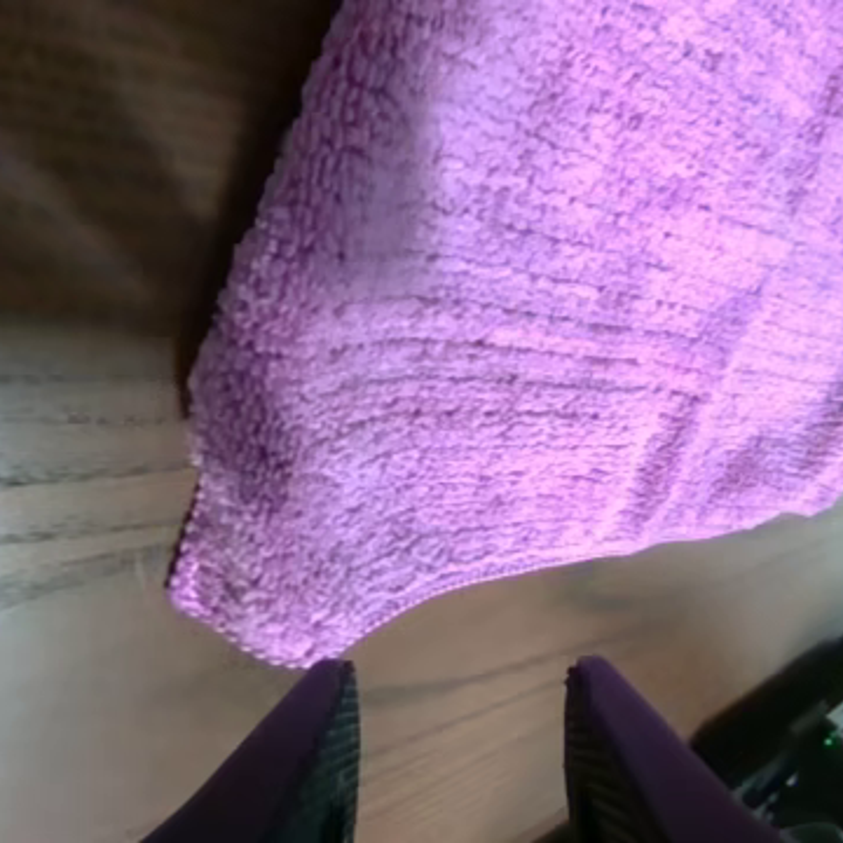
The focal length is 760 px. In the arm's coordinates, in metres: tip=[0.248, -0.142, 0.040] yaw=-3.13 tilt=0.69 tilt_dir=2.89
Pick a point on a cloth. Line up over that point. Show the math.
Cloth: at (626, 218)
Going straight down, the gripper lands at: (266, 498)
Offset right in the picture: about 0.086 m
Offset up in the picture: about 0.027 m
Picture right, in the arm's axes = (cos(yaw), sin(yaw)) = (cos(-3.13), sin(-3.13)) = (-1.000, -0.012)
Picture up, in the arm's axes = (-sin(yaw), cos(yaw)) = (0.012, -1.000)
Move = offset right * picture right + offset up * picture up = 0.086 * (-1.000, -0.012) + 0.027 * (0.012, -1.000) = (-0.086, -0.028) m
New position = tip + move = (0.248, -0.142) + (-0.086, -0.028) = (0.162, -0.170) m
Distance to move = sqrt((-0.086)^2 + (-0.028)^2) = 0.090 m
Already lined up (within 0.02 m)? 0.090 >= 0.02, so no
